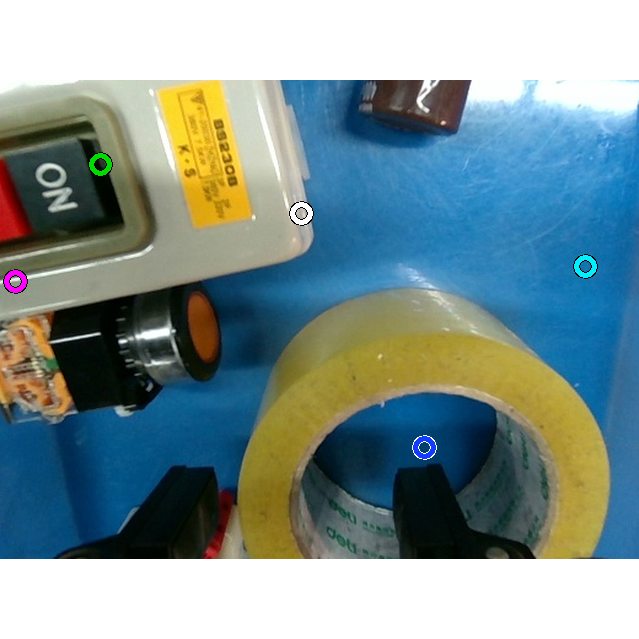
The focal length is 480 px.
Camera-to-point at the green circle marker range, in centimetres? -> The camera is 11 cm from the point at the green circle marker.
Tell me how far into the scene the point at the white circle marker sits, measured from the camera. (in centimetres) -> Looks like 12 cm.
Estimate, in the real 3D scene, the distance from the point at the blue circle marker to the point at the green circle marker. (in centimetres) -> Around 15 cm.
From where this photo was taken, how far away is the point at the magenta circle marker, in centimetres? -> It's 12 cm away.
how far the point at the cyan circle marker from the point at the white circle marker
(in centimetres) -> Straight line: 11 cm.
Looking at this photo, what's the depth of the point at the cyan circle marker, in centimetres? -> The depth is 16 cm.
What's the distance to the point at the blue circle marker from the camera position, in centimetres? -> 19 cm.
